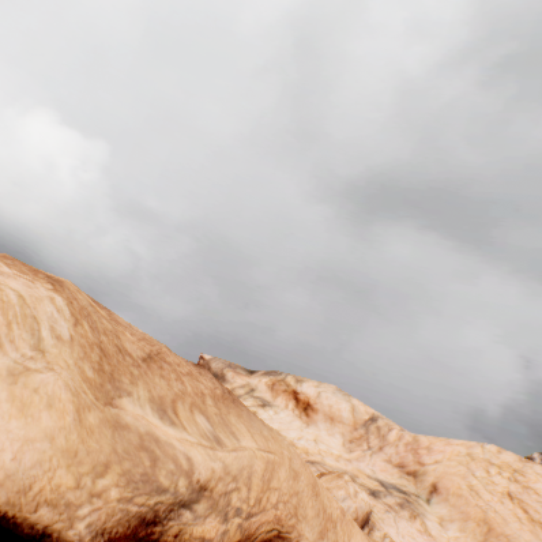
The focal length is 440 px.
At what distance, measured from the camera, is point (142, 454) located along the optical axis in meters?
5.04

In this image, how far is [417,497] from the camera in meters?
23.1

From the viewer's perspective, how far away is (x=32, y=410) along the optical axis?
14.4ft

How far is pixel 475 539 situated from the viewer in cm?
2029

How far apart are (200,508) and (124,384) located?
1.98 meters

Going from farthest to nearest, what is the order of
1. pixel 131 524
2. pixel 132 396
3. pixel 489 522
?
pixel 489 522, pixel 132 396, pixel 131 524

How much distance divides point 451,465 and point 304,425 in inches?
369

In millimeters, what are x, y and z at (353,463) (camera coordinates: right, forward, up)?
(4706, 25647, -11515)

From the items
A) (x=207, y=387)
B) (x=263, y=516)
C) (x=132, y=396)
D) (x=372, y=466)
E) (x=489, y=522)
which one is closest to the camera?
(x=132, y=396)

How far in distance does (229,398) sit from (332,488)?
22.2 feet

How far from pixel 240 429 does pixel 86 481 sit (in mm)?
3244

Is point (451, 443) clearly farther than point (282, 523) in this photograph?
Yes

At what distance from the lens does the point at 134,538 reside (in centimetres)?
469

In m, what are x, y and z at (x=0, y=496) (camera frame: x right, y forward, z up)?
(-2.63, 3.87, -2.21)

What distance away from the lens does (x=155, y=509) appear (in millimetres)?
4895

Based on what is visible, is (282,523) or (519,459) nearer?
(282,523)

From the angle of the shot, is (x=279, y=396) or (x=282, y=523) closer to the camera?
(x=282, y=523)

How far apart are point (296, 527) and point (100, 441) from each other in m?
4.12

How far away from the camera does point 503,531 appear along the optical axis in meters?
20.2

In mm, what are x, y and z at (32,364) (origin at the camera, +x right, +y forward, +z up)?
(-2778, 4730, -1100)

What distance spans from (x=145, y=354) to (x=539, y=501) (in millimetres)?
22796

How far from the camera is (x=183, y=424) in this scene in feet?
20.6

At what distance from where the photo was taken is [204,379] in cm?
817
